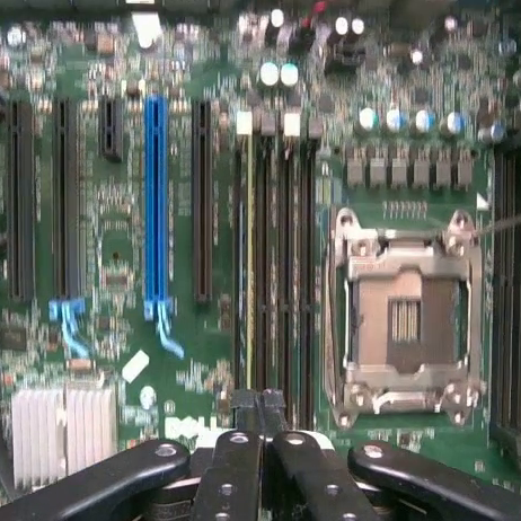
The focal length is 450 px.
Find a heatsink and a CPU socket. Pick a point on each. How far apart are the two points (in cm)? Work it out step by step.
Heatsink: at (63, 427), depth ≈ 19.7 cm
CPU socket: at (408, 317), depth ≈ 20.9 cm
Difference across the image ≈ 16.6 cm
Depth difference = 20.9 − 19.7 = 1.2 cm
Straight-line distance = √(difference across the image² + depth difference²) = √(16.6² + 1.2²) = 16.6 cm
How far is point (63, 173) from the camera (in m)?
0.196
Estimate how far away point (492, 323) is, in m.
0.213
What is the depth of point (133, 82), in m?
0.201
